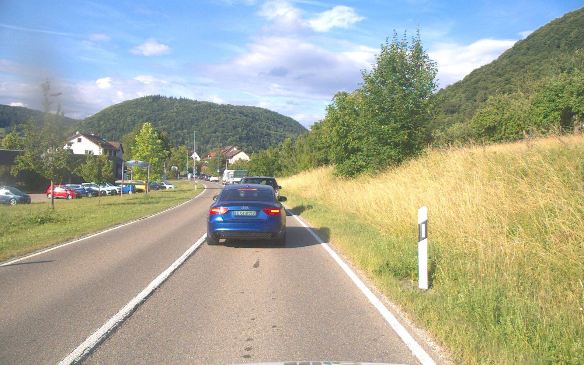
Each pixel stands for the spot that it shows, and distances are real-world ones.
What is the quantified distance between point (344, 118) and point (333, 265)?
83.7 ft

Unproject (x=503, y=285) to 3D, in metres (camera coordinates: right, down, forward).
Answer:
(2.40, 1.18, 5.72)

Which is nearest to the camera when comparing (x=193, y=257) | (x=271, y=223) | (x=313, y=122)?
(x=193, y=257)

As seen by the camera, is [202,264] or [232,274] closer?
[232,274]

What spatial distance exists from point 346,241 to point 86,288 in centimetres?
607

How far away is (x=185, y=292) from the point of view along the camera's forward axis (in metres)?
6.67

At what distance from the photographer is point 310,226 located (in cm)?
1635

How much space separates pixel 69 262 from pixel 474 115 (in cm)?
4750

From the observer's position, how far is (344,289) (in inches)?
276

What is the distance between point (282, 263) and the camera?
8.96 meters

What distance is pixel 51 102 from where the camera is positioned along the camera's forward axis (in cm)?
2789

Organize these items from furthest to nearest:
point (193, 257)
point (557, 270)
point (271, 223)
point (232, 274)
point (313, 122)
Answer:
point (313, 122) > point (271, 223) > point (193, 257) > point (232, 274) > point (557, 270)

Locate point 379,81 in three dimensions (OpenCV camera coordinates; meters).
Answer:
(4.78, -5.36, 28.35)

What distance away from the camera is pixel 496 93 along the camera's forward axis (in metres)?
48.7

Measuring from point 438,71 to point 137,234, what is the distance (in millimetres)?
20173

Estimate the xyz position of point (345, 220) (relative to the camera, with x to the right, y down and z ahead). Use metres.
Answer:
(1.71, 1.36, 17.01)

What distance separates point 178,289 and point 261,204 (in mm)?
3806

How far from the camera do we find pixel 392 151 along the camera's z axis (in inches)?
1095

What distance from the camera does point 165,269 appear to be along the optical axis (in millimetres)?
8290

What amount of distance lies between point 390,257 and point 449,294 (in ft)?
8.63

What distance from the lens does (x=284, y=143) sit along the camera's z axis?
75816 millimetres

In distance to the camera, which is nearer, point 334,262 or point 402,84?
point 334,262

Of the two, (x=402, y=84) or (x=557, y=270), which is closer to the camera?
(x=557, y=270)
